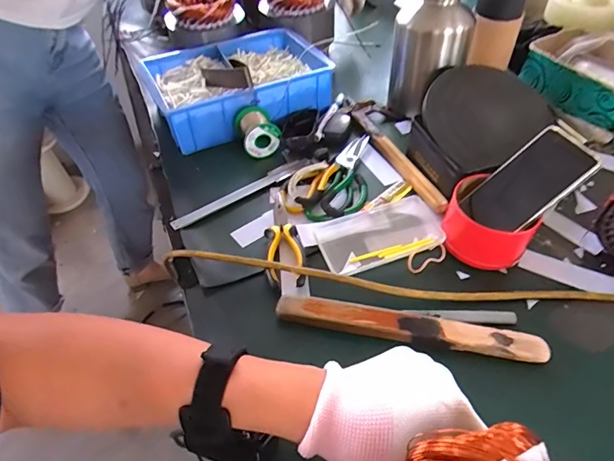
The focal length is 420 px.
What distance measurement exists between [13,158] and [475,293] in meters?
0.905

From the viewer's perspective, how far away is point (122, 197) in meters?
1.198

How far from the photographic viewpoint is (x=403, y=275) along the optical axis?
513 mm

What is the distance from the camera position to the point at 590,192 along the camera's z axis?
623mm

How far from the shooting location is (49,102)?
950 millimetres

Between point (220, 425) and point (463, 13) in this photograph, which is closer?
point (220, 425)

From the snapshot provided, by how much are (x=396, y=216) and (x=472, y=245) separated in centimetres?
10.6

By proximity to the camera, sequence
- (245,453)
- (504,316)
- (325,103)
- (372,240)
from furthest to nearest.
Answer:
(325,103)
(372,240)
(504,316)
(245,453)

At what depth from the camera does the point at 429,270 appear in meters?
0.516

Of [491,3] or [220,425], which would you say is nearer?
[220,425]

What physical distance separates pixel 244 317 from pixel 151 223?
0.911 m

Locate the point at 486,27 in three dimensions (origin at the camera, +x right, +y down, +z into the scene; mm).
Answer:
(292, -328, 683)

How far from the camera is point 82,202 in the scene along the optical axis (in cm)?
173.4

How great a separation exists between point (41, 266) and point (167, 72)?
0.590 meters

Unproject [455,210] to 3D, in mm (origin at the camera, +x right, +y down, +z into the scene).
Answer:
(186, -25, 527)

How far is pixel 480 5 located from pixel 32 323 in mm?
760

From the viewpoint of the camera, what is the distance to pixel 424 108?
633 millimetres

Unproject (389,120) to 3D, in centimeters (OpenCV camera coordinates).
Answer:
(15.2, -20.3, 78.2)

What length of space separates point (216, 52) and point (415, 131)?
0.406 m

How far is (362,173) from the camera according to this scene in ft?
2.219

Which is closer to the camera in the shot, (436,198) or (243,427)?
(243,427)

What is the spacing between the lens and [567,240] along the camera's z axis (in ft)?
1.819

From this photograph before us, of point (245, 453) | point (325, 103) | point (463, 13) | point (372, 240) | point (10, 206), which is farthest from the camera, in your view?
point (10, 206)
